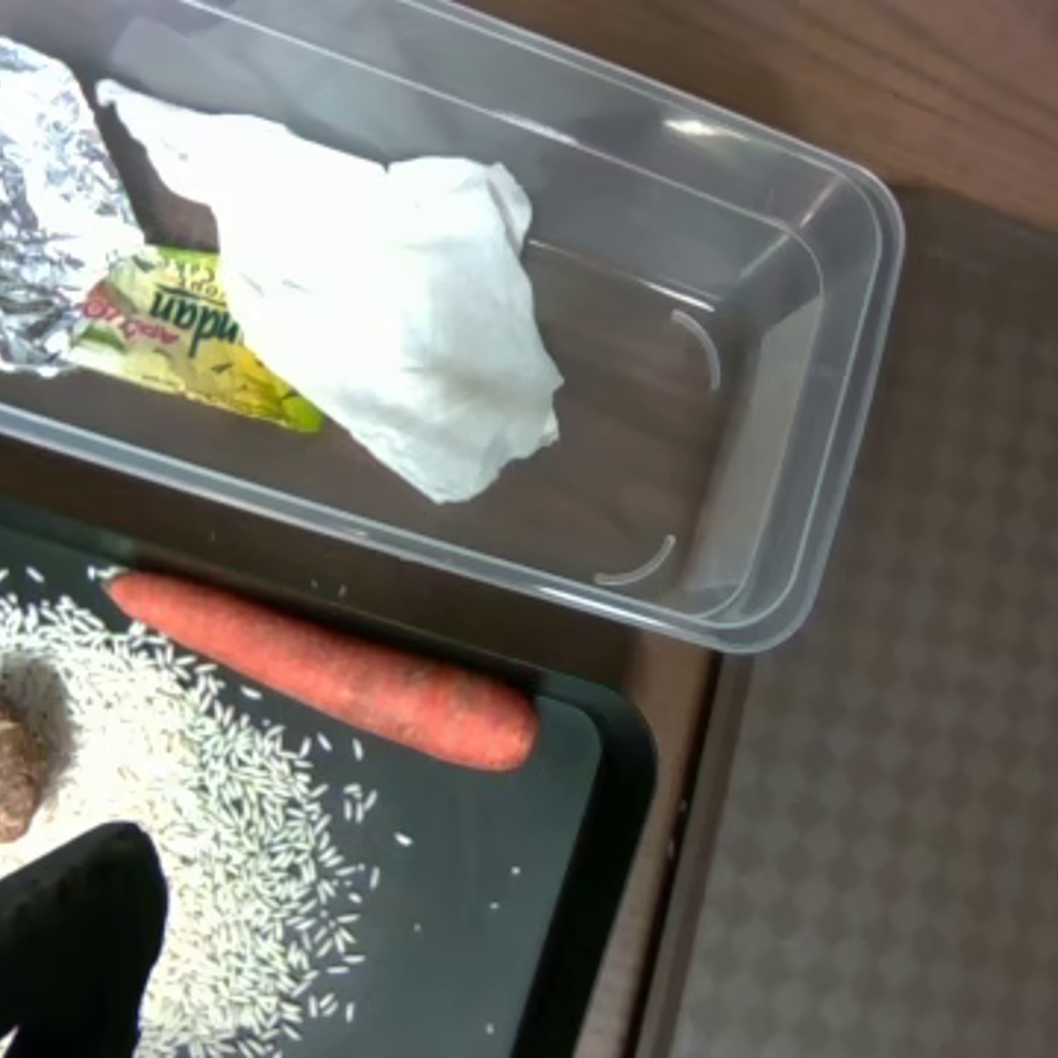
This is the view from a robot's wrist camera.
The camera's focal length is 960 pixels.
**Question:** If tape were laid horizontally from the left edge of the picture, which would it reach only using more tape, the carrot or the foil wrapper?
**Answer:** the carrot

**Question:** Which half of the photo could be discarded by mistake without losing the yellow-green packet at (157,336), right or left?
**Answer:** right

**Question:** To approach the foil wrapper from the side facing the carrot, do I come in from the right or left, in the camera view?
**Answer:** right

**Question:** With col = 1 - int(2 * x / width), which index would the yellow-green packet at (157,336) get, column 1 or column 0?
**Answer:** column 1

